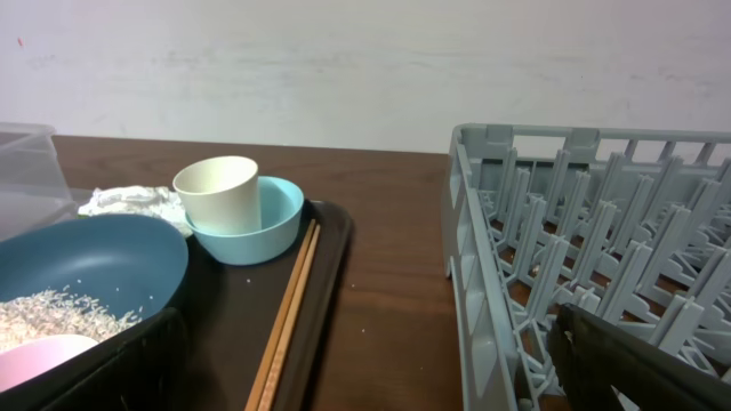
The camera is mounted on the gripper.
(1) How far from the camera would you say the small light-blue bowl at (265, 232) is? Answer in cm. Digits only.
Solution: 34.9
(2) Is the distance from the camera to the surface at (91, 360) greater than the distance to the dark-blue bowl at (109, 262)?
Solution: No.
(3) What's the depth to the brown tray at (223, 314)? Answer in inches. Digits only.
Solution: 12.4
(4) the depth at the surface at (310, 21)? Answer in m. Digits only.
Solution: 0.542
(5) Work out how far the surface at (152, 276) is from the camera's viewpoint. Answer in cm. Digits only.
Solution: 33.8
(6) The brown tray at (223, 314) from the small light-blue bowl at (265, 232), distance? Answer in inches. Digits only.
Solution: 3.2
